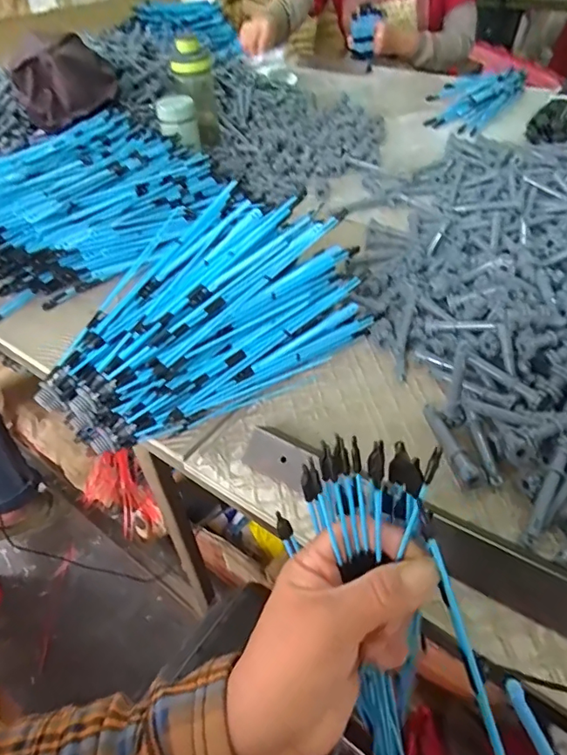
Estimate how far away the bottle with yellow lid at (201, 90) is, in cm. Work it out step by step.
Edges: (191, 34), (202, 145)
Physical size: about 20.5 cm
Apparent size = sqrt((202 - 191)^2 + (145 - 34)^2) = 112 px
Focal length: about 500 px
Depth = focal length * physical size / apparent size = 500 * 20.5 / 112 = 91.5 cm
